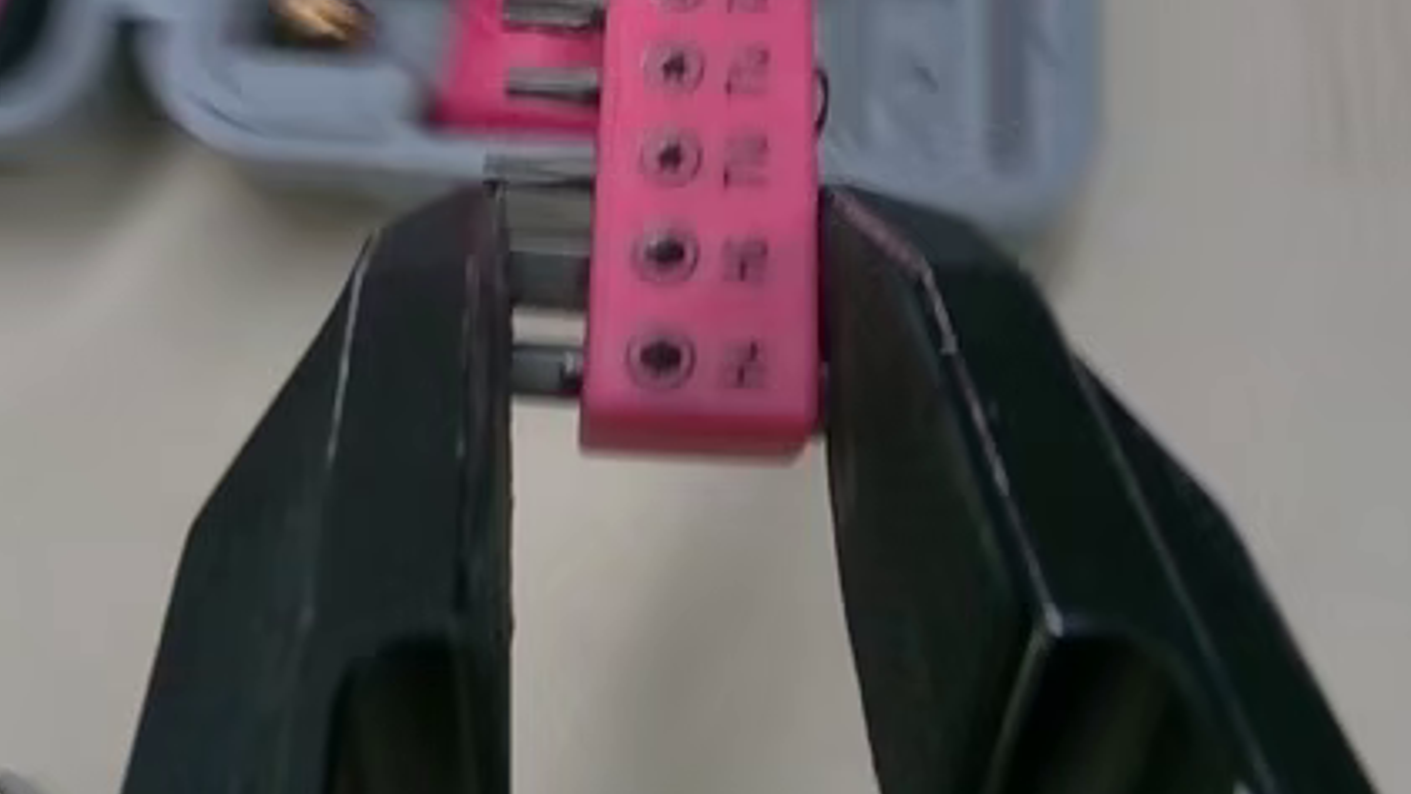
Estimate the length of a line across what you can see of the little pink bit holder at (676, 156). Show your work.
Actual span: about 1.6 cm
Edges: (596, 154), (814, 162)
Apparent span = sqrt((814 - 596)^2 + (162 - 154)^2) = 218 px
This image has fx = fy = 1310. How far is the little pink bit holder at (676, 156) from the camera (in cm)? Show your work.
Depth = focal length * actual span / apparent span = 1310 * 1.6 / 218 = 9.6 cm
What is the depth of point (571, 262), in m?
0.093
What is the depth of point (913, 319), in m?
0.073
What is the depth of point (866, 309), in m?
0.080
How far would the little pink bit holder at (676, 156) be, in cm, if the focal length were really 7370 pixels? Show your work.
Depth = focal length * actual span / apparent span = 7370 * 1.6 / 218 = 54.1 cm
